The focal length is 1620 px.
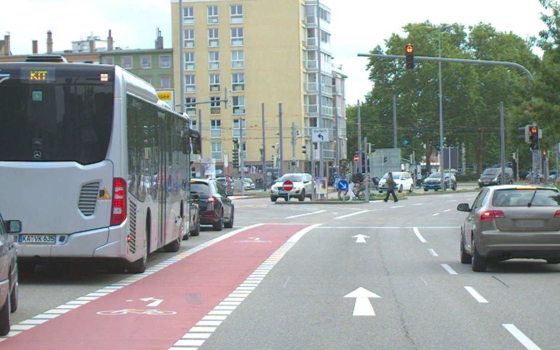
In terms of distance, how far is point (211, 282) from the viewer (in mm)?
23833

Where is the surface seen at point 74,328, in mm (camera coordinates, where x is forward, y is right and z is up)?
(16506, -2099, -1552)

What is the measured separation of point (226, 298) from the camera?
20630 mm

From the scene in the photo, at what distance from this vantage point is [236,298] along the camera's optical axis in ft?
67.7

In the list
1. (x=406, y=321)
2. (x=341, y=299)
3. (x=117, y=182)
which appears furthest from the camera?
(x=117, y=182)

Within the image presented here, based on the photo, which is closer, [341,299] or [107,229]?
[341,299]

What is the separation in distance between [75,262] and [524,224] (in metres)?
7.07

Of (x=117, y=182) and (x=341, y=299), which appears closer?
(x=341, y=299)

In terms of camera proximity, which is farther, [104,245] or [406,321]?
[104,245]

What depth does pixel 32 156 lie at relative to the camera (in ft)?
76.0

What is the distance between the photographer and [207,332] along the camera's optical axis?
16091mm

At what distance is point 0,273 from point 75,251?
863 cm

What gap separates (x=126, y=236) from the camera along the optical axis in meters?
23.1

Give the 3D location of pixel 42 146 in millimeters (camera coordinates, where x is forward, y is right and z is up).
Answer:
(23115, -3390, 404)

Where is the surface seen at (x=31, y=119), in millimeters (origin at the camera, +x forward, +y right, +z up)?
(23135, -3541, 793)

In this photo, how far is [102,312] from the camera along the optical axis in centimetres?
1837

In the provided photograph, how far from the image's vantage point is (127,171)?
75.7 ft

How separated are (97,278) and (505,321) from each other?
9028mm

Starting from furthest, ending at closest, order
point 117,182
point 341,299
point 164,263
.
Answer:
point 164,263, point 117,182, point 341,299

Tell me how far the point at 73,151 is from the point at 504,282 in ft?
21.8

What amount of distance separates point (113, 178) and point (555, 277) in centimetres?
699

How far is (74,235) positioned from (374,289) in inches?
172

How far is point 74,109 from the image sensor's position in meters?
23.1
